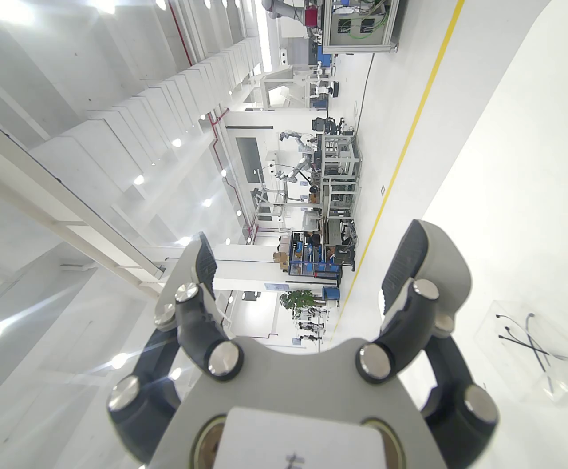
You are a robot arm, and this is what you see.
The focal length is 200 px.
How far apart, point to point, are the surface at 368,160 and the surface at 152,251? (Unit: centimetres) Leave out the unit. 610.9
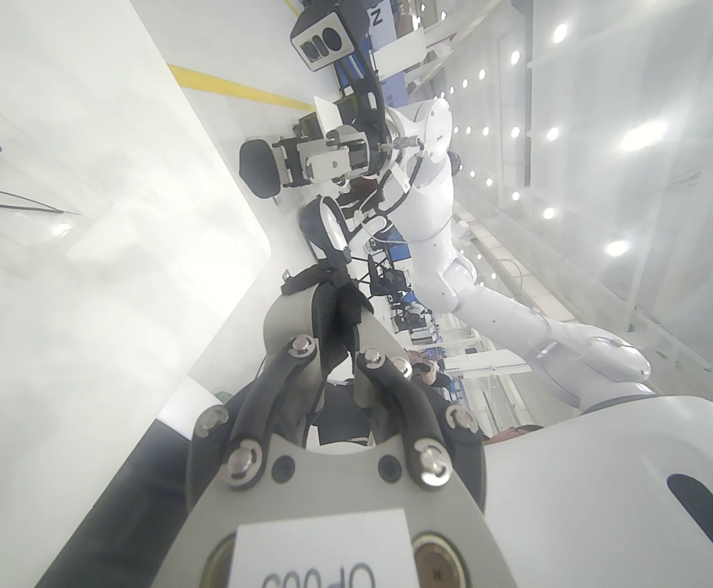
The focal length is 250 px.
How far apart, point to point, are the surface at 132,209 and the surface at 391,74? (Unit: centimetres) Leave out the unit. 734.3
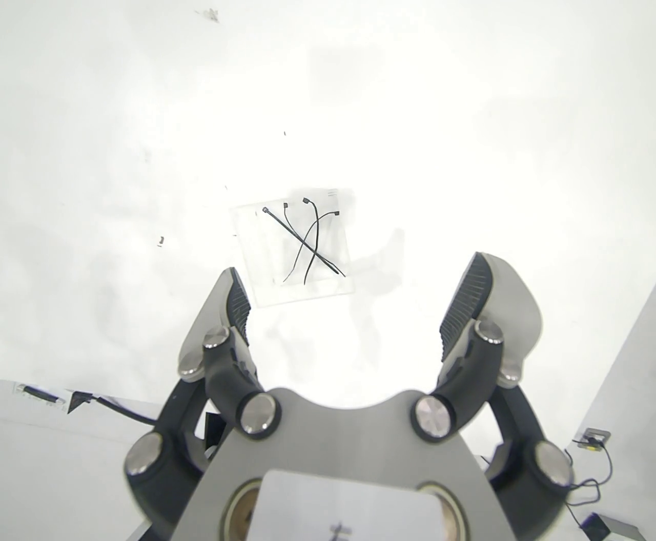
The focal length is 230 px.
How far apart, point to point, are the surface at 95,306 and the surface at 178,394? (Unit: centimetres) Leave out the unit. 28.8
